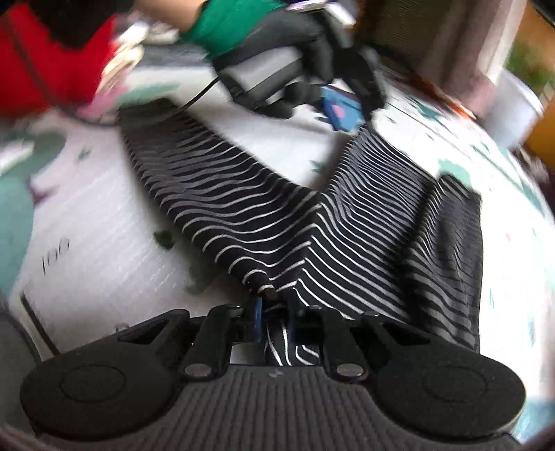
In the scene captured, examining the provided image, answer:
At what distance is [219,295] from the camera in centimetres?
19.8

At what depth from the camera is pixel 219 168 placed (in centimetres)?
26.5

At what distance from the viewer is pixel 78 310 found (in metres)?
0.16

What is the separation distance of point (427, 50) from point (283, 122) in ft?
2.81

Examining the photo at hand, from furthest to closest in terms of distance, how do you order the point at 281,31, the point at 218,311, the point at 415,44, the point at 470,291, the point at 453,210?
the point at 415,44
the point at 453,210
the point at 470,291
the point at 281,31
the point at 218,311

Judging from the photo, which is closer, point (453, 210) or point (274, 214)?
point (274, 214)

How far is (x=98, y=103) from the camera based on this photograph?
13.48 inches

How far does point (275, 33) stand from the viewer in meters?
0.17

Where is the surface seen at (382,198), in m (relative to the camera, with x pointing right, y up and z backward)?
(0.129, 0.043, -0.287)

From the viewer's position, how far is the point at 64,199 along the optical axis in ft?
0.71

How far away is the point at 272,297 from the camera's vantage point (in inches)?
6.27

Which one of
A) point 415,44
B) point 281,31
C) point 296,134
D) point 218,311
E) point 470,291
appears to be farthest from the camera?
point 415,44

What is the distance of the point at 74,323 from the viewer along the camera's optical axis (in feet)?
0.50

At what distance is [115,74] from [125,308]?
1.554 ft

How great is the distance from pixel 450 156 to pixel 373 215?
375 mm

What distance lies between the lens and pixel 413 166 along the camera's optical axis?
1.134 ft

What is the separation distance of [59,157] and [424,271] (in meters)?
0.46

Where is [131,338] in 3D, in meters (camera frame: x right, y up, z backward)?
(-0.045, -0.033, -0.070)

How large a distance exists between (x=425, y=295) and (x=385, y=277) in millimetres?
43

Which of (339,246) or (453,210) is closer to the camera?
(339,246)

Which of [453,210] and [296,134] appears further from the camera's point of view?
[296,134]

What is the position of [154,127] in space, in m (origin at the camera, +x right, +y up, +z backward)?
(-0.159, 0.143, -0.301)

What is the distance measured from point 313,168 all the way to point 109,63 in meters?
0.43
